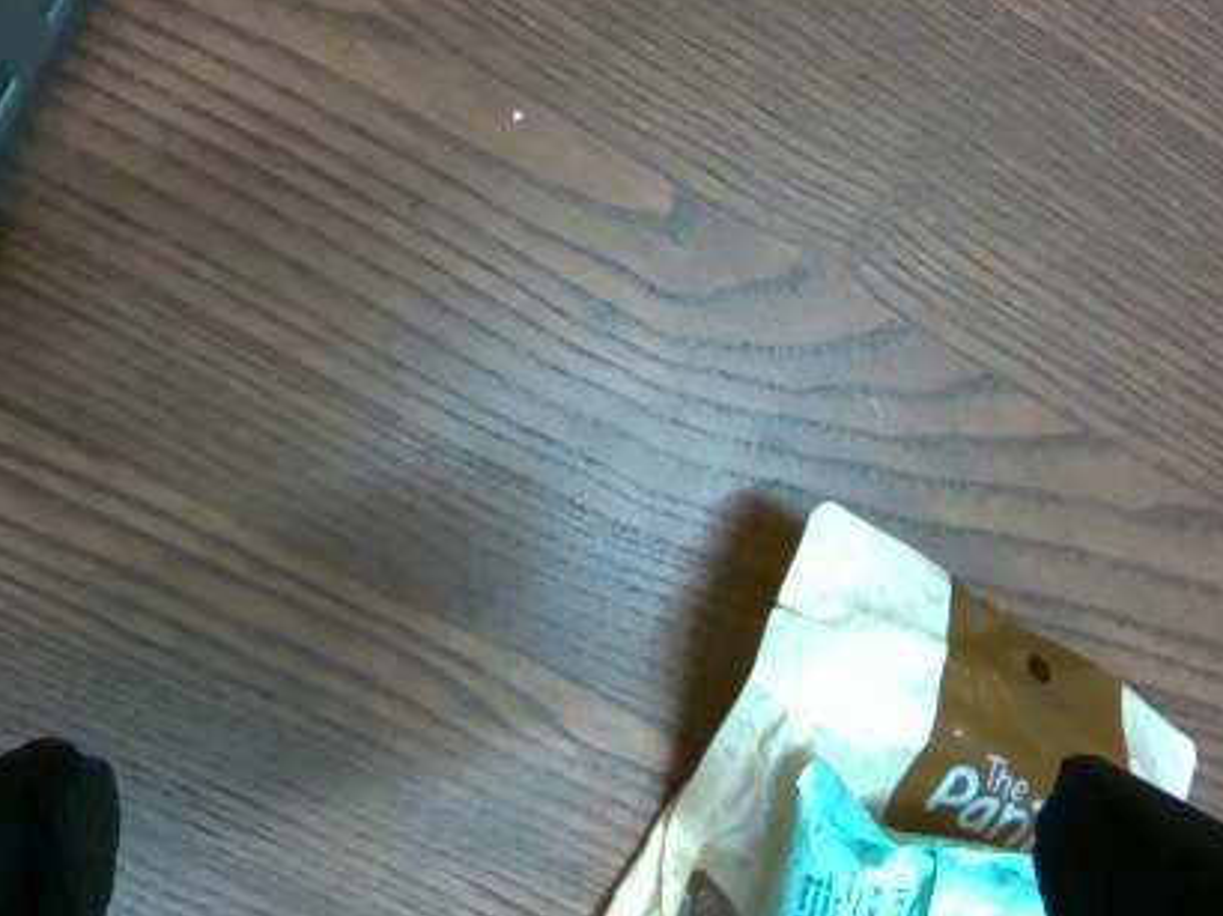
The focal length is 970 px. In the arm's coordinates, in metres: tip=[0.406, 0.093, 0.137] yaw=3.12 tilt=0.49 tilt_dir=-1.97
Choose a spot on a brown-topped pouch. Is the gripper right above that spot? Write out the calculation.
Brown-topped pouch: at (1012, 705)
Where the gripper would land: (446, 586)
Offset right in the image ~ 0.132 m
Offset up in the image ~ -0.026 m
Image right, in the arm's axes = (cos(yaw), sin(yaw)) = (cos(3.12), sin(3.12)) = (-1.000, 0.022)
Image up, in the arm's axes = (-sin(yaw), cos(yaw)) = (-0.022, -1.000)
Move = offset right * image right + offset up * image up = 0.132 * (-1.000, 0.022) + (-0.026) * (-0.022, -1.000) = (-0.131, 0.029) m
Goal = tip + move = (0.406, 0.093) + (-0.131, 0.029) = (0.275, 0.122) m
Distance to move = sqrt((-0.131)**2 + 0.029**2) = 0.134 m
Lined up (within 0.02 m)? 0.134 >= 0.02, so no
